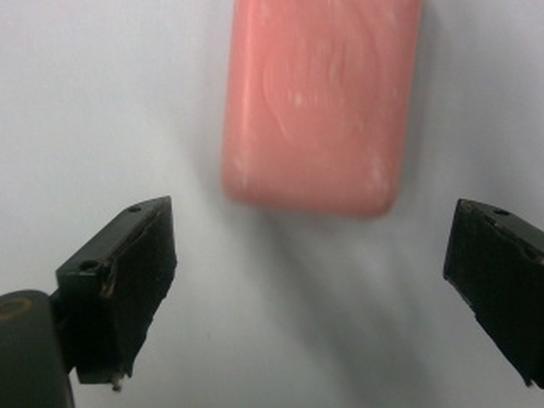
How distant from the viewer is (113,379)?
68 millimetres

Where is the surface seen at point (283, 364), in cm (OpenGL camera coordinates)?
(0.4, -6.4, -14.6)

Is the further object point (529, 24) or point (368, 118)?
point (529, 24)

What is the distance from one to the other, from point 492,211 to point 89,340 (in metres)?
0.090

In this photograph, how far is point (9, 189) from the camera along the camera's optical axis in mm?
142

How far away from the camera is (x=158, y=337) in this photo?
0.147 metres

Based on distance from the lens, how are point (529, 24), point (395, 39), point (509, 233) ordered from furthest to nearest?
point (529, 24)
point (395, 39)
point (509, 233)

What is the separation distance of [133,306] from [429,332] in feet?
0.381

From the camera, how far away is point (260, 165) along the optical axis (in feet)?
0.353

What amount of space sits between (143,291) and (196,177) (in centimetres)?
6.7

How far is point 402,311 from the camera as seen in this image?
5.58 inches

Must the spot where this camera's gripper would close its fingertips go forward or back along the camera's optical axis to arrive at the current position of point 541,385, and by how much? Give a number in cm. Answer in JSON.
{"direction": "back", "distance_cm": 4.4}

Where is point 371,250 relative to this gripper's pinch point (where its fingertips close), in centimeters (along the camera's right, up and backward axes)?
(2.8, -1.1, -2.7)

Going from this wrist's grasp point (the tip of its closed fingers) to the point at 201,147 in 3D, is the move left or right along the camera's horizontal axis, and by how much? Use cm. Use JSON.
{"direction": "left", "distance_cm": 3.5}

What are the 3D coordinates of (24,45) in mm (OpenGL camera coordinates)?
(-91, 58, -135)

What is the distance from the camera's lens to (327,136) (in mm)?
105

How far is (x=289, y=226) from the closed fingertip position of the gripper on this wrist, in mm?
27

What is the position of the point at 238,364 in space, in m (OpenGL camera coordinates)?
(-0.013, -0.064, -0.147)

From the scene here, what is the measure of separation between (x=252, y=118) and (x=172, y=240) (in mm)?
41

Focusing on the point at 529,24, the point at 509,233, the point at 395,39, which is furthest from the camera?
the point at 529,24

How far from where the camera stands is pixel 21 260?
0.476 feet

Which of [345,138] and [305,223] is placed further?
[305,223]

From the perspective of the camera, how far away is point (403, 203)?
13.6cm

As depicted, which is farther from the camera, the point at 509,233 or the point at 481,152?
the point at 481,152

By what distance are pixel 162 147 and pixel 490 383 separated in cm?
15.6

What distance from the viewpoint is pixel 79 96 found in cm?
13.6

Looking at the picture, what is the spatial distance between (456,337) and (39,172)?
0.565 feet
